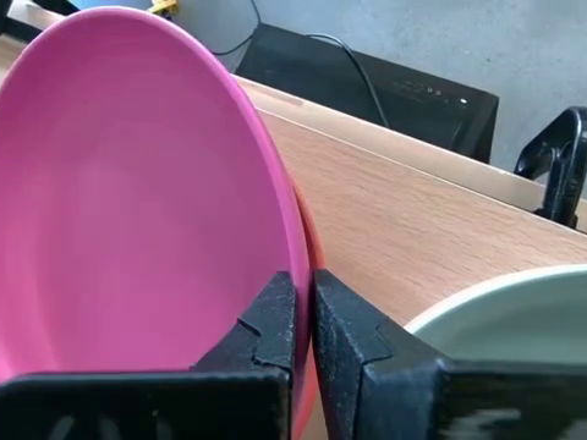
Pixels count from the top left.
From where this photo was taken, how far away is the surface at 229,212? 0.126 m.
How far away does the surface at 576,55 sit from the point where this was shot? 1.015 m.
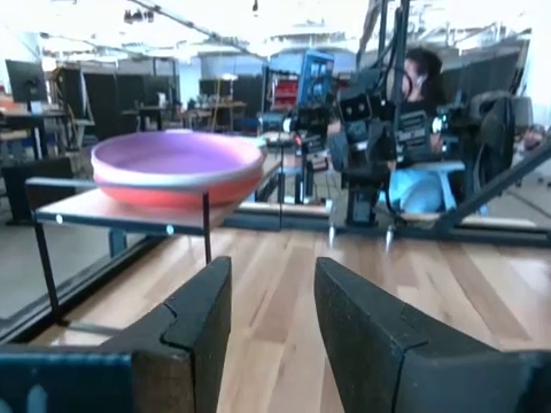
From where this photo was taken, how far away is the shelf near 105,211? 0.380 m.
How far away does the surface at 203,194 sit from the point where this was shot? 0.342 m.
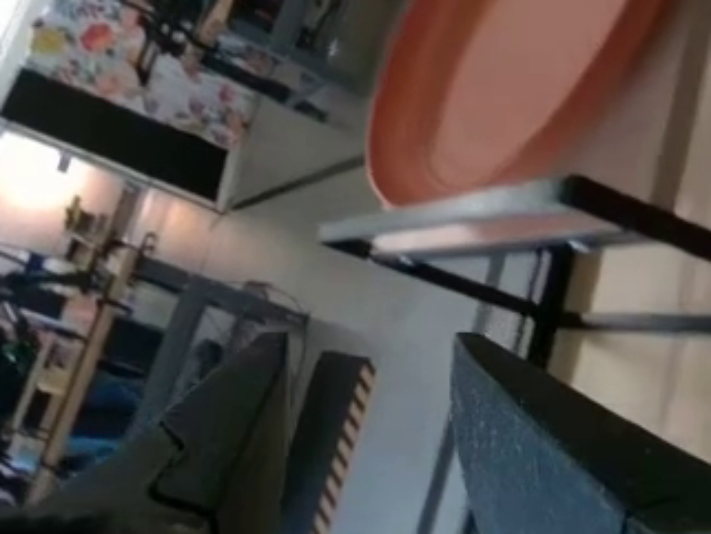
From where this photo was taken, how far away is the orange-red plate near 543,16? 0.341 m.
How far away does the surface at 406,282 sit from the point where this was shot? 2.580 m.
